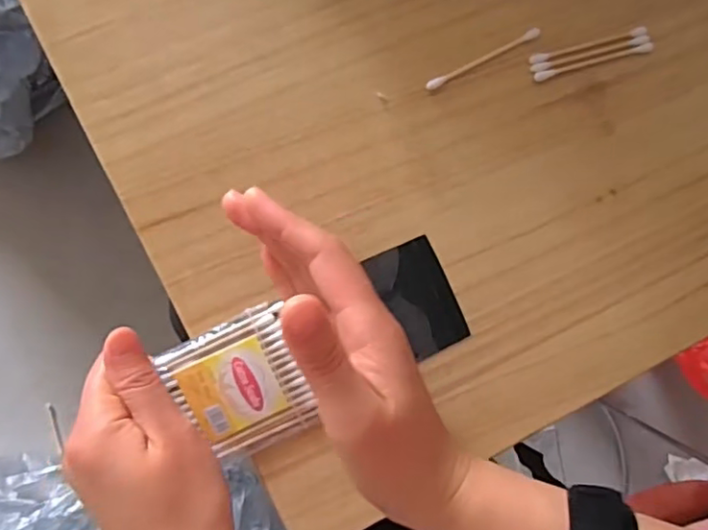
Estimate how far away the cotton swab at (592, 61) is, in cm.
32.6
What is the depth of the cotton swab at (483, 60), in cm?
31.7
